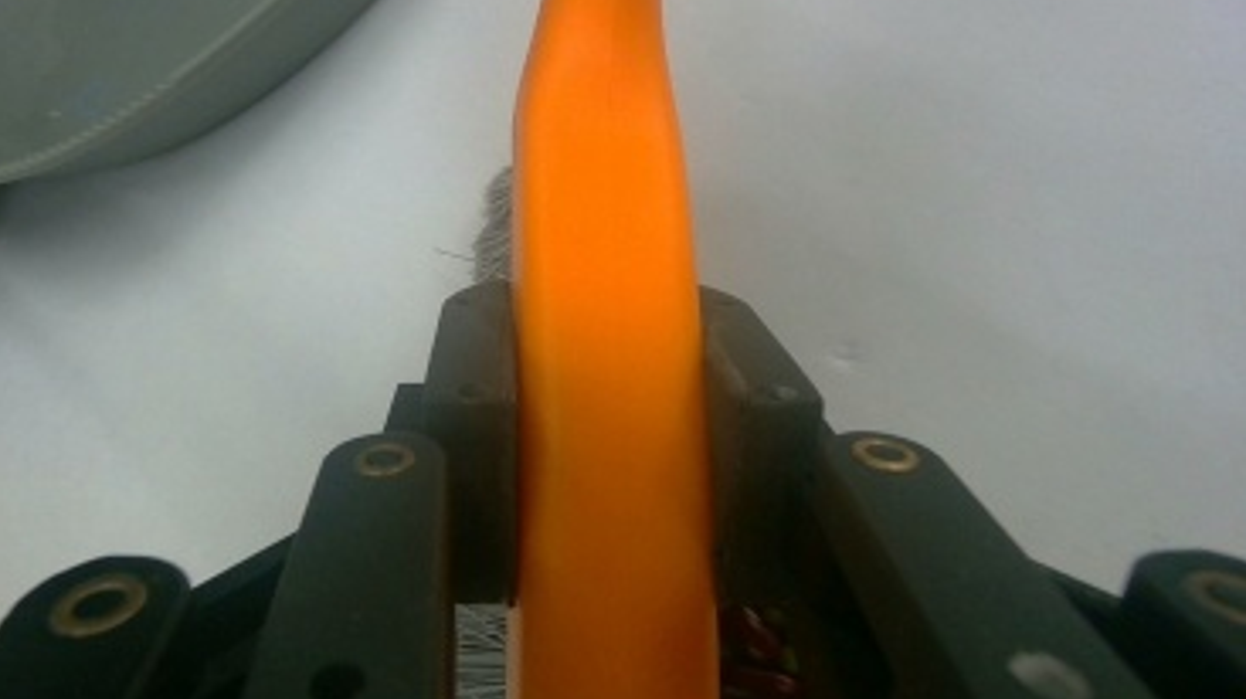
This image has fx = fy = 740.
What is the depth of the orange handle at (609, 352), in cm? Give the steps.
Physical size ≈ 2.0 cm
Edges: (521, 352), (701, 352)
Apparent size = 701 − 521 = 180 px
Depth = focal length × physical size ÷ apparent size = 740 × 2.0 ÷ 180 = 8.2 cm
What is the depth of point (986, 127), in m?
0.135
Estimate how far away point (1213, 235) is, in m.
0.119
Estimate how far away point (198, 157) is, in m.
0.195
